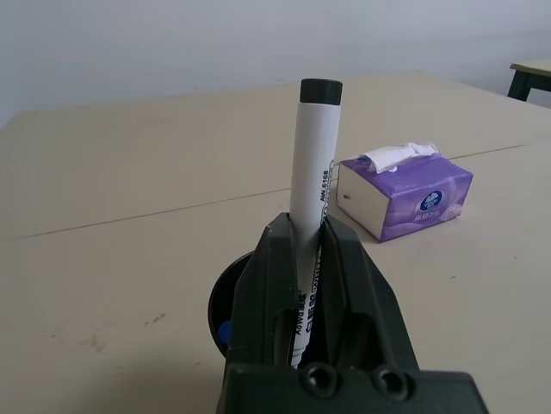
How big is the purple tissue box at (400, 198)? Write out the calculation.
Real span ≈ 14.7 cm
Endpoints: (337, 202), (465, 194)
Apparent span = √((465 - 337)² + (202 - 194)²) = 128 px
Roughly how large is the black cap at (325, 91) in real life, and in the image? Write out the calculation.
Real span ≈ 1.3 cm
Endpoints: (301, 89), (341, 93)
Apparent span = √((341 - 301)² + (93 - 89)²) = 40 px
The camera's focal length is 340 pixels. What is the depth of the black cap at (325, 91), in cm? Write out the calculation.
Distance = focal length · real span / apparent span = 340 · 1.3 / 40 = 11.1 cm
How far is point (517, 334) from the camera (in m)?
0.274
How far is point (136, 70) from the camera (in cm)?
103.3
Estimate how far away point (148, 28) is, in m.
0.993
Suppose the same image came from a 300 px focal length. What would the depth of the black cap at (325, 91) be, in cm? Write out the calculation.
Distance = focal length · real span / apparent span = 300 · 1.3 / 40 = 9.8 cm
